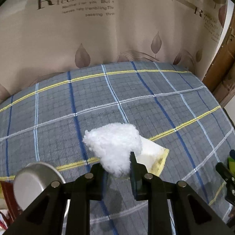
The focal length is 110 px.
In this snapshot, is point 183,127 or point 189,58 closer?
point 183,127

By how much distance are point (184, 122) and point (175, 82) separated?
171 mm

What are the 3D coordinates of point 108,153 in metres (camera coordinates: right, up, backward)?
(-0.008, -0.033, -0.098)

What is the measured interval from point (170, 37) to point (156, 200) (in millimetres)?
476

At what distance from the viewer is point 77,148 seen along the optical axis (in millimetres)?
195

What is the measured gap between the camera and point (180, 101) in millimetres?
295

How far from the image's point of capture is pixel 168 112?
263mm

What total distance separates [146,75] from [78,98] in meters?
0.224

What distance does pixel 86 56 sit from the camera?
28.0cm

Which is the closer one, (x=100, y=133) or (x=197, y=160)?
(x=100, y=133)

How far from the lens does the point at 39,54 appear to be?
20.3 cm

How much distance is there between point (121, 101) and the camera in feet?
0.868

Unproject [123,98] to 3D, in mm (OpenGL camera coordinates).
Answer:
(15, 46, -270)

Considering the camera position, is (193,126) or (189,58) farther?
(189,58)

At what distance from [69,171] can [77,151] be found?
1.69 inches

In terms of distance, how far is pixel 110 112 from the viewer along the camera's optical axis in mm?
246

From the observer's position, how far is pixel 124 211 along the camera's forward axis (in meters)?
0.135
